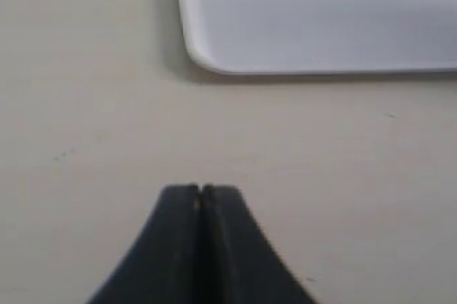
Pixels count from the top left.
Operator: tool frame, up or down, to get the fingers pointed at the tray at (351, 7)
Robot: Down
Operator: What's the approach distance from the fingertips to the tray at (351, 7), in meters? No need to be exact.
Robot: 0.40m
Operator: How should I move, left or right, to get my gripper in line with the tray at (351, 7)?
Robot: Right
